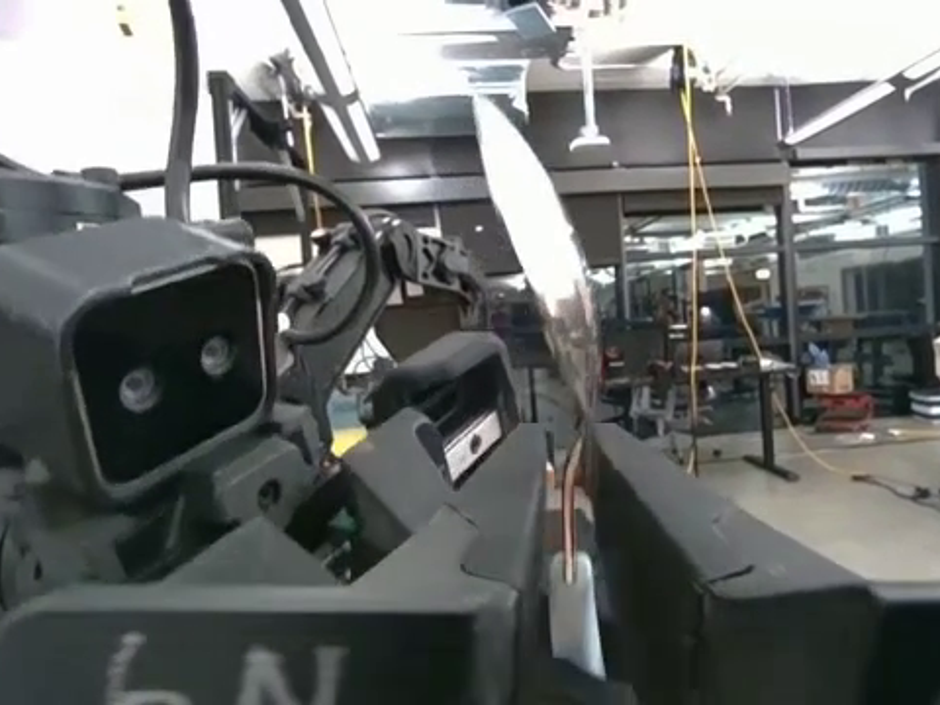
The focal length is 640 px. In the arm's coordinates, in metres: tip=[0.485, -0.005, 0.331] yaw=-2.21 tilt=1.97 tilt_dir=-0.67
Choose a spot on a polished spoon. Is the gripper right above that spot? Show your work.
Polished spoon: at (533, 216)
Spot straight below the gripper: (591, 654)
Error right in the picture ≈ -0.006 m
Error up in the picture ≈ -0.013 m (measured parallel to the ground, though from here the point appears above the landing spot)
Picture right, in the arm's axes = (cos(yaw), sin(yaw)) = (cos(-2.21), sin(-2.21)) = (-0.597, -0.803)
Picture up, in the arm's axes = (-sin(yaw), cos(yaw)) = (0.803, -0.597)
Move = error right × picture right + error up × picture up = -0.006 × (-0.597, -0.803) + (-0.013) × (0.803, -0.597) = (-0.007, 0.013) m
New position = tip + move = (0.485, -0.005) + (-0.007, 0.013) = (0.478, 0.008) m
Distance to move = √((-0.007)² + 0.013²) = 0.015 m
Lined up (within 0.02 m)? 0.015 < 0.02, so yes
